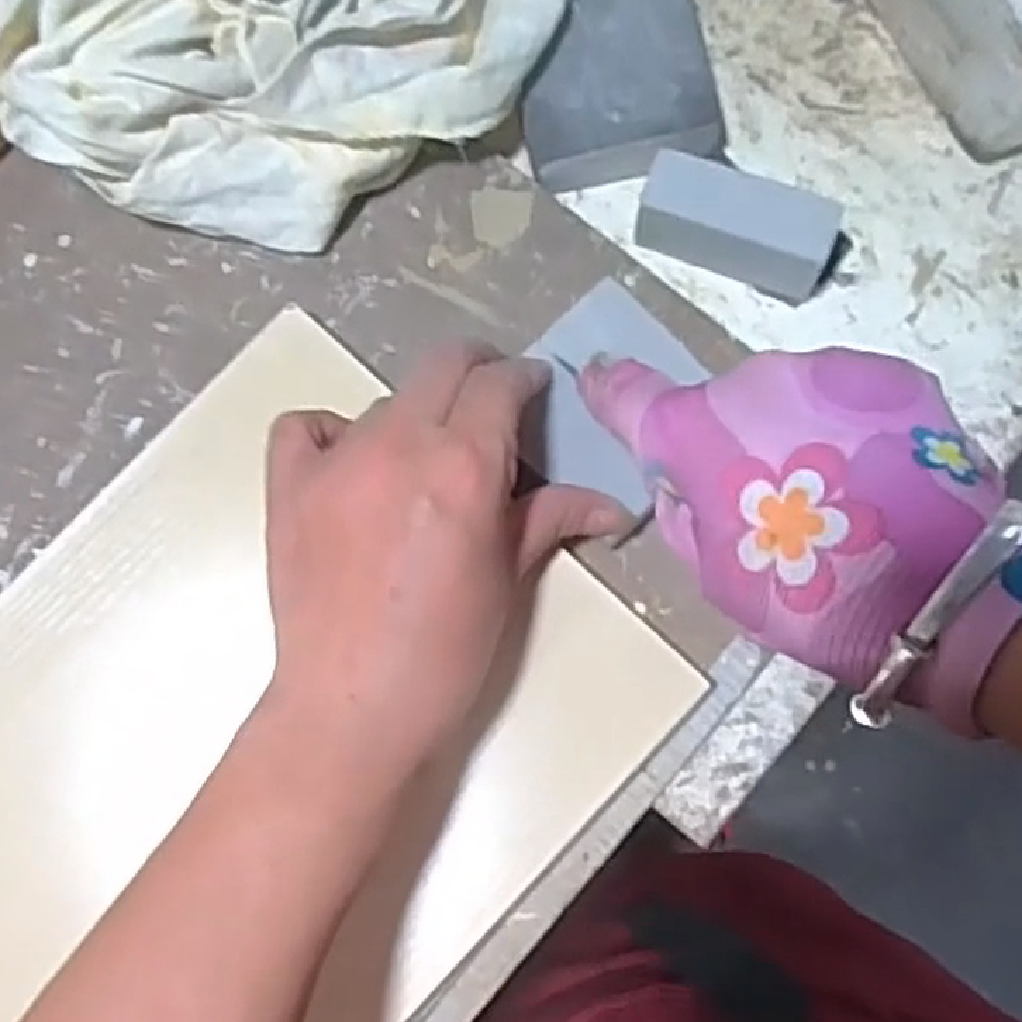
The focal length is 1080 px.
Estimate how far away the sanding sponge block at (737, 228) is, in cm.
39.6
